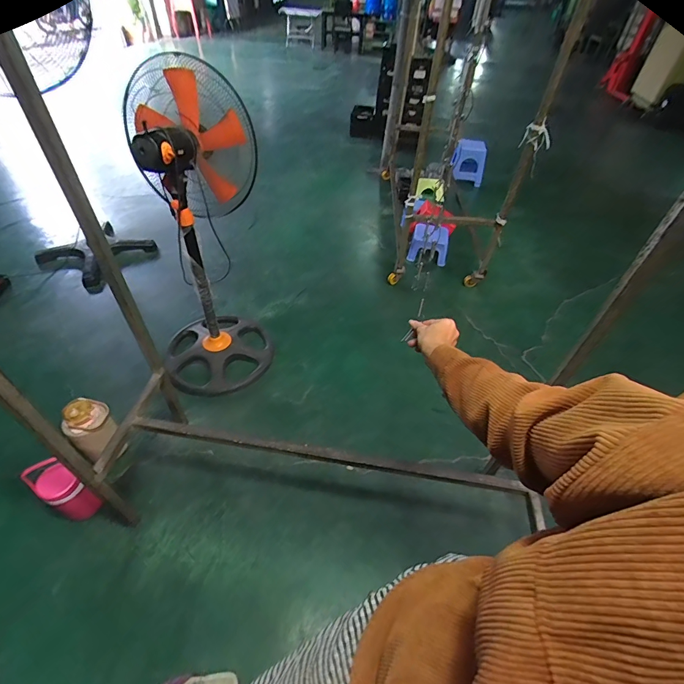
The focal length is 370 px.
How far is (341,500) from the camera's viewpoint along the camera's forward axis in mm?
1352

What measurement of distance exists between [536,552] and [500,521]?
3.926 ft

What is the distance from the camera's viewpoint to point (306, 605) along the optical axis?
3.504ft

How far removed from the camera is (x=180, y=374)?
5.337ft

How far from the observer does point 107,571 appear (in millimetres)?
1105

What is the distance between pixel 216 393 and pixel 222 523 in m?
0.559

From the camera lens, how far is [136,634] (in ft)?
3.379

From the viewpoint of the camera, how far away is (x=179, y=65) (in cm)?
112.0

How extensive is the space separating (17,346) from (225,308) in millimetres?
914

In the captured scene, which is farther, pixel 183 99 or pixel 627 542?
pixel 183 99

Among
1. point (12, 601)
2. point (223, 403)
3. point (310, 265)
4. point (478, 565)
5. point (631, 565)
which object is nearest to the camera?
point (631, 565)

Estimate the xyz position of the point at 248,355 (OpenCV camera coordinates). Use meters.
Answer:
(-0.422, 0.059, 1.676)

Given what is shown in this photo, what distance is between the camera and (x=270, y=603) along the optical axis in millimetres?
1070

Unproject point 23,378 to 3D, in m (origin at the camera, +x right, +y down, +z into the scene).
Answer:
(-1.312, 0.150, 1.536)

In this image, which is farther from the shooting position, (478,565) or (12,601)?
(12,601)

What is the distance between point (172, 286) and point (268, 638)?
74.76 inches

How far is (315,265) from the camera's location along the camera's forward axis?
2.356 m

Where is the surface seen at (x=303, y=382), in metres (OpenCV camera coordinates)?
(-0.162, 0.173, 1.582)

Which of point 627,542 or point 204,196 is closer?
point 627,542

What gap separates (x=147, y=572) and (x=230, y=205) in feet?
4.008

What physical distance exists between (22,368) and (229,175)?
3.956 feet

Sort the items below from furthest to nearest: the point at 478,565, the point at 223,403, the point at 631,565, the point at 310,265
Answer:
1. the point at 310,265
2. the point at 223,403
3. the point at 478,565
4. the point at 631,565

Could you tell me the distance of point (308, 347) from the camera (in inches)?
68.26
